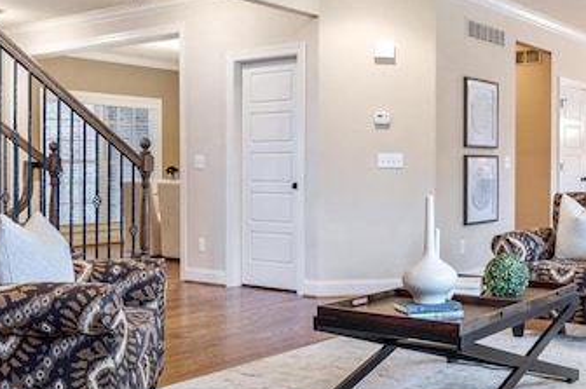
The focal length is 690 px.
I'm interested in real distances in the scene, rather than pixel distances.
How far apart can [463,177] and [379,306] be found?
3.31 m

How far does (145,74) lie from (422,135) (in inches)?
228

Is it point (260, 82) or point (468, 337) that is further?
point (260, 82)

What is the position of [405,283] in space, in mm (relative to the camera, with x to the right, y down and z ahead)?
(456, 360, 2785)

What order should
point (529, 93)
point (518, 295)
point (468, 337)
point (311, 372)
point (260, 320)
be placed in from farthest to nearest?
point (529, 93), point (260, 320), point (311, 372), point (518, 295), point (468, 337)

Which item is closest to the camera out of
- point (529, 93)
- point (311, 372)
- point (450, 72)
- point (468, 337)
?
point (468, 337)

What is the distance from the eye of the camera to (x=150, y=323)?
2884mm

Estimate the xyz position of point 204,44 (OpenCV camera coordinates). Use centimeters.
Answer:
(-79, -137, 648)

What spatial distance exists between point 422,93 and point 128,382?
378 centimetres

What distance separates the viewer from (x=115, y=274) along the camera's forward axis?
3.06 metres

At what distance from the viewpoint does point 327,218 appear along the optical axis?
565 cm

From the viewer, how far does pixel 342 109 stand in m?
5.63

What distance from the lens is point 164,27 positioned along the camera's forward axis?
6.83m

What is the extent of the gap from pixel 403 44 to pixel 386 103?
511 millimetres

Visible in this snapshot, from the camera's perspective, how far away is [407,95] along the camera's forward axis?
563 cm

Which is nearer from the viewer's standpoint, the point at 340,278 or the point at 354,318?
the point at 354,318

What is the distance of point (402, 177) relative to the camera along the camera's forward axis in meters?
5.68

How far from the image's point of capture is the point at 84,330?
237cm

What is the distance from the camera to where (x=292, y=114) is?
5.89 meters

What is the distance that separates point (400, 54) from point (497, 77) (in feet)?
4.26

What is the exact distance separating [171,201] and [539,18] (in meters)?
4.49

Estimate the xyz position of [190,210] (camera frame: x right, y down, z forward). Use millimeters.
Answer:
(-914, 139, 6584)

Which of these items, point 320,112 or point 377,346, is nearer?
point 377,346
